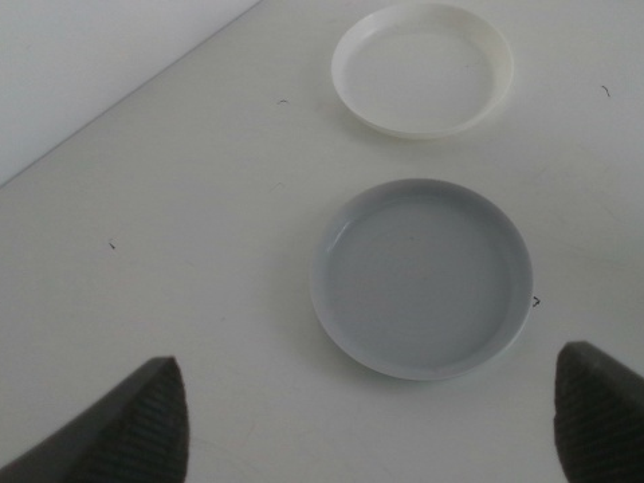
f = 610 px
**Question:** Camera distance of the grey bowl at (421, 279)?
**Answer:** 52.0cm

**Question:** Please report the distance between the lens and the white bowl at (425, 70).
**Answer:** 67.3cm

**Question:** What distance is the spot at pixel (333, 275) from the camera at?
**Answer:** 52.8cm

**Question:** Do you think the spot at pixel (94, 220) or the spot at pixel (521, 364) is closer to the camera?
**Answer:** the spot at pixel (521, 364)

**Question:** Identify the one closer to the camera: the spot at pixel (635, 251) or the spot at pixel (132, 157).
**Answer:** the spot at pixel (635, 251)

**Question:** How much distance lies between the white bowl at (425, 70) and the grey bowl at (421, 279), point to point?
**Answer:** 27.3cm

